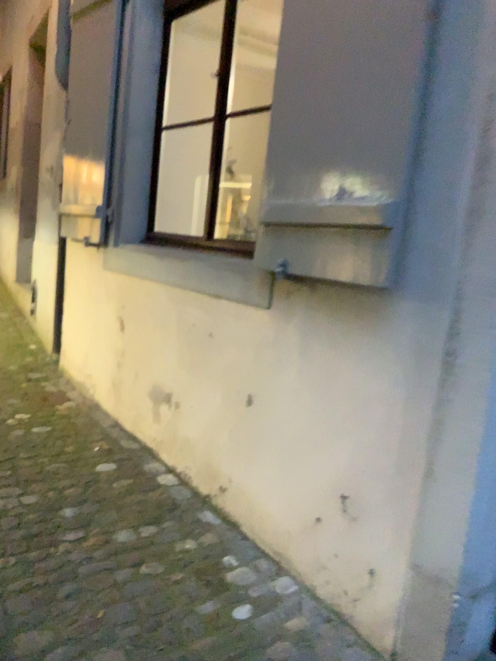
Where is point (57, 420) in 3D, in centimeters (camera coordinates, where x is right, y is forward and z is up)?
(-103, 299, -53)

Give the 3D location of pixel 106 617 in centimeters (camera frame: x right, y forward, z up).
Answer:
(-42, 164, -88)

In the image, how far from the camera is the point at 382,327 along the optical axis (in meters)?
1.65

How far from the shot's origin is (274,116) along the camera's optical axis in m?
1.92

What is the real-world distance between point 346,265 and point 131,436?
1.72 m

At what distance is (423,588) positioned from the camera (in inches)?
61.1

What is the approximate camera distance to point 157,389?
2719 mm

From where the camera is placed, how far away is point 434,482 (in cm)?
152

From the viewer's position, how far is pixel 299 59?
5.95 ft

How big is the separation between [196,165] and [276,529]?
2200 mm

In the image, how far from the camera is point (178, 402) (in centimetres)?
256

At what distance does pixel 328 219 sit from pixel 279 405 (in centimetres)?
72

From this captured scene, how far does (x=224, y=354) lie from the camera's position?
227 centimetres

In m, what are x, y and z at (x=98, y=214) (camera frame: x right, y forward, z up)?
(-0.85, 3.13, 0.62)

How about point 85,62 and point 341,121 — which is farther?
point 85,62

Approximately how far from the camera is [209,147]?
2.88 meters

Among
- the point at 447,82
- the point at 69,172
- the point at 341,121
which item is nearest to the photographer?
the point at 447,82

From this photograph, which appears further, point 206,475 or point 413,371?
point 206,475

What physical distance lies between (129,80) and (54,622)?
2599 mm

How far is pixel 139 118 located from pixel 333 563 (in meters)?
2.42

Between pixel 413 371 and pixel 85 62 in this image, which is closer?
pixel 413 371

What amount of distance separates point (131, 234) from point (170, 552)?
1773 millimetres

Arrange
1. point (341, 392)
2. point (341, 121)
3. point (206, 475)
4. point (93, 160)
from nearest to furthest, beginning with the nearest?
point (341, 121) < point (341, 392) < point (206, 475) < point (93, 160)
